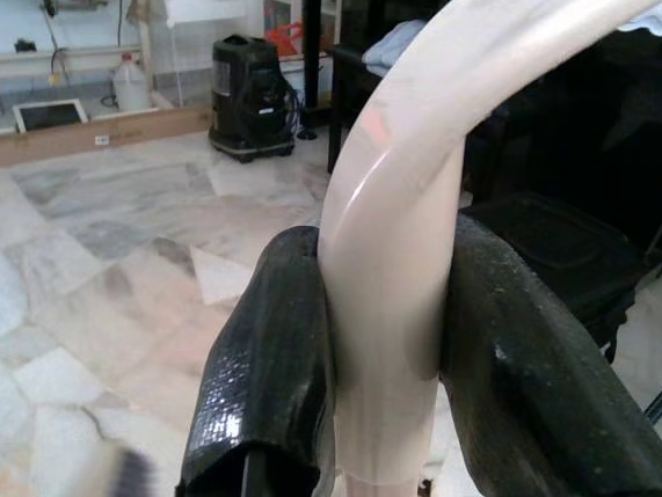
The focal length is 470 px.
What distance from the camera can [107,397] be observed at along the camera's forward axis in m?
0.911

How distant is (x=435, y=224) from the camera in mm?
65

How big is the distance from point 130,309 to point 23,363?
0.235 metres

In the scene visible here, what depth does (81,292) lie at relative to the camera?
1.146 metres

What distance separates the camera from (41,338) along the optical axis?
1.021 meters

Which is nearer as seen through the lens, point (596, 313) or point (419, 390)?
point (419, 390)

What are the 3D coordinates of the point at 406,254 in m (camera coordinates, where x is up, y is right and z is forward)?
(-0.001, 0.010, 0.065)

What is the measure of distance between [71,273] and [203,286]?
1.153 ft

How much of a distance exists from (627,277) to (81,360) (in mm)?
1129

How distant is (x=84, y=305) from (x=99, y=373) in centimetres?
23.0

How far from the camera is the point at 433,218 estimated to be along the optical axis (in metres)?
0.064

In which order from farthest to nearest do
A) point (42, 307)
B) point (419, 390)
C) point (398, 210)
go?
1. point (42, 307)
2. point (419, 390)
3. point (398, 210)

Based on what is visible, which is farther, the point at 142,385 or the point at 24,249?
the point at 24,249

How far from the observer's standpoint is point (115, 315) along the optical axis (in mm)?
1089

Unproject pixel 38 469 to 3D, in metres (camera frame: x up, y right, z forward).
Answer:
(-0.382, -0.504, 0.801)

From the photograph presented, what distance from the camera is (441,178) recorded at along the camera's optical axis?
6.3 centimetres

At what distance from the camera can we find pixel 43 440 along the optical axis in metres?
0.839

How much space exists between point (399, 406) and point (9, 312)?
4.134 ft

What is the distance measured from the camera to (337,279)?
71mm

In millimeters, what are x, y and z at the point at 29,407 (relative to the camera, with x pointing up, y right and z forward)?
(-305, -578, 889)

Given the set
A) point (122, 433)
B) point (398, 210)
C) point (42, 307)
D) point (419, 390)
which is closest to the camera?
point (398, 210)

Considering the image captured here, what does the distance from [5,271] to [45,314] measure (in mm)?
230

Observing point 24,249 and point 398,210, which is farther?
point 24,249
